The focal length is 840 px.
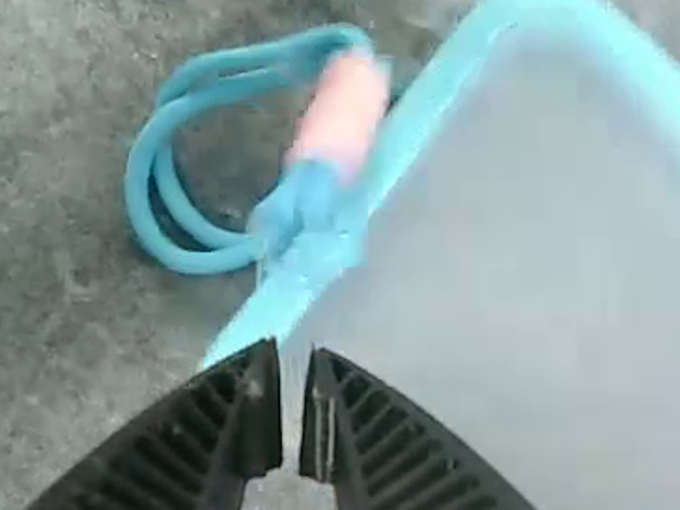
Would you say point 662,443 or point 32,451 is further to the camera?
point 662,443

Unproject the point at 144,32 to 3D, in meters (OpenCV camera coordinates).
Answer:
(-0.050, -0.057, 0.218)

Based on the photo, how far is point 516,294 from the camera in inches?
8.98

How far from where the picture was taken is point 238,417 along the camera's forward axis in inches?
4.56

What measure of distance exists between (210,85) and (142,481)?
0.452ft

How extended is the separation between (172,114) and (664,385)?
15.2cm

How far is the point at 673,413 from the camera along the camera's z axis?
0.233 m

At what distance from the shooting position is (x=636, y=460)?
0.231 meters

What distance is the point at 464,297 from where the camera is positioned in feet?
0.742

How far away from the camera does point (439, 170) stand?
0.743 feet

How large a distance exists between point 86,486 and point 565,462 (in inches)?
6.32

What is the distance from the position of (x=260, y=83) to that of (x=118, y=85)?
3.6 cm

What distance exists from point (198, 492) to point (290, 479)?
0.393ft

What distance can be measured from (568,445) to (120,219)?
0.436 ft

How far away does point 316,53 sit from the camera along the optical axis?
221 mm

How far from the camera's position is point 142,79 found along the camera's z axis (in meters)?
0.217

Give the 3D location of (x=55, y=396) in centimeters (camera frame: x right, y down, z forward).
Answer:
(-7.0, 3.5, 21.0)

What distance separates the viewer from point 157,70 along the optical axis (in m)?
0.218

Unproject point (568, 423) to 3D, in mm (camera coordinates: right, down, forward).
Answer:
(62, 46, 229)
